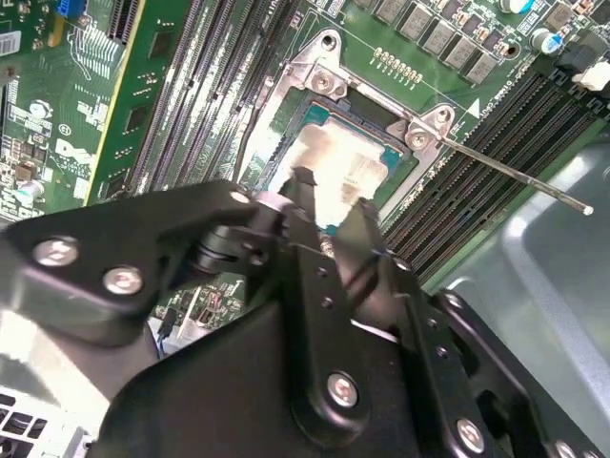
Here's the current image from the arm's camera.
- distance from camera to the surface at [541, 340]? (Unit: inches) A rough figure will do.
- approximately 6 inches
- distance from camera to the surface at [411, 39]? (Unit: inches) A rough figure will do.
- approximately 5 inches
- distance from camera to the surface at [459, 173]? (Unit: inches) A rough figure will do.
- approximately 7 inches
